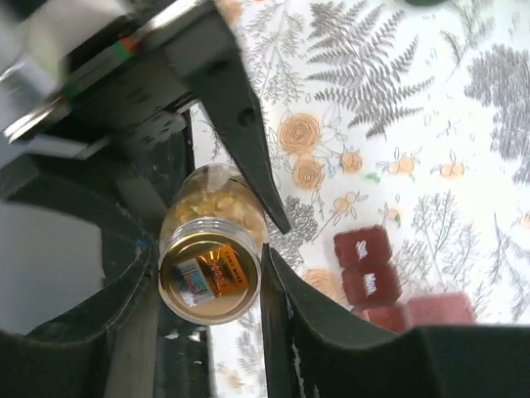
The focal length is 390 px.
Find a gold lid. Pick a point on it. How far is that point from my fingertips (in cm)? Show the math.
Where the fingertips would meet: at (213, 256), depth: about 14.9 cm
Gold lid: at (224, 309), depth: about 14.5 cm
Forward = object depth - fingertip depth = 14.5 - 14.9 = -0.4 cm
Right of the fingertips: about 0.4 cm
Down from the fingertips: about 2.0 cm
Distance = sqrt(forward^2 + right^2 + down^2) = sqrt((-0.4)^2 + 0.4^2 + 2.0^2) = 2.1 cm
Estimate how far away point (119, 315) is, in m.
0.083
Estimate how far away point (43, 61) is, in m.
0.079
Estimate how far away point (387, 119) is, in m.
0.328
